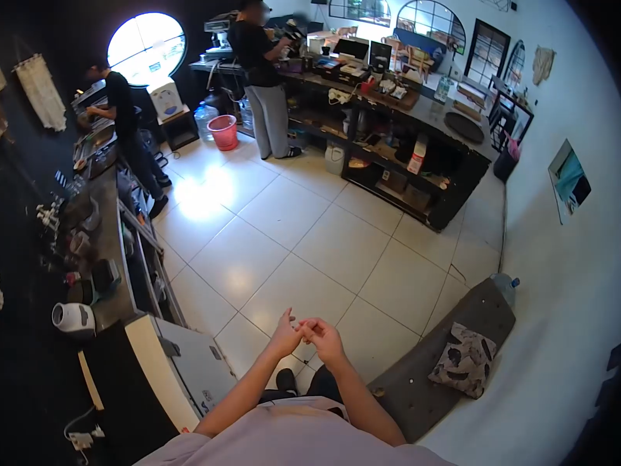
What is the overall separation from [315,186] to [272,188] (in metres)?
0.365

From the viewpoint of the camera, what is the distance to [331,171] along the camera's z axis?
81.73 inches

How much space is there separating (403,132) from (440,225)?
82.1 cm

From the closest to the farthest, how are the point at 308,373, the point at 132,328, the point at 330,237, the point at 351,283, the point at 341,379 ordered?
the point at 341,379
the point at 132,328
the point at 308,373
the point at 351,283
the point at 330,237

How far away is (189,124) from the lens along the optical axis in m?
2.329

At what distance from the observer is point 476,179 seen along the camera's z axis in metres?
1.307

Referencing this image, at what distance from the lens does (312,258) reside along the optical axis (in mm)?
1708

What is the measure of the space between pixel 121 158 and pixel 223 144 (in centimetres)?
107.1

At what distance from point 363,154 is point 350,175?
222mm

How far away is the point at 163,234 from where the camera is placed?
1772 millimetres

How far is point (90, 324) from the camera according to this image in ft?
2.156

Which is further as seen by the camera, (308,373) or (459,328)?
(308,373)

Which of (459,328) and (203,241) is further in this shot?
(203,241)

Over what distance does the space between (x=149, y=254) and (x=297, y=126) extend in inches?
67.95

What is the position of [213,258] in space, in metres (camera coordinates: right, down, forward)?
(-0.719, 0.197, 1.667)

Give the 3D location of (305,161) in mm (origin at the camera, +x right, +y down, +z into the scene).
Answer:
(-38, -671, 2174)

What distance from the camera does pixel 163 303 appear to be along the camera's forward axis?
1.295 metres

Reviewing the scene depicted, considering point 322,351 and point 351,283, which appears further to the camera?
point 351,283

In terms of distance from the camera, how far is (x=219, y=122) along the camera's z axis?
2.167 metres

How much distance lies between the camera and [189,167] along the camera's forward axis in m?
2.195

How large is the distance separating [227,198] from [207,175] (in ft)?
1.275

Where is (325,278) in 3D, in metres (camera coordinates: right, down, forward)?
(0.108, 0.321, 1.657)

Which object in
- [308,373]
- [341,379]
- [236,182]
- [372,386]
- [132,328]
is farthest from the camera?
[236,182]
